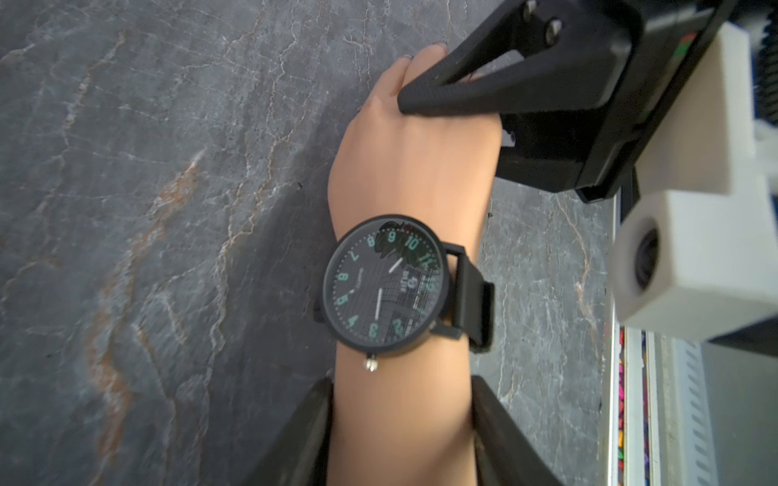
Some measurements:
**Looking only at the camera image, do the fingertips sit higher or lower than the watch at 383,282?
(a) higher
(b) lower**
b

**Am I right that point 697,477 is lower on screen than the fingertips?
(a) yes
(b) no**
a

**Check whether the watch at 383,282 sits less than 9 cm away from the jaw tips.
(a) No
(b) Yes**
b

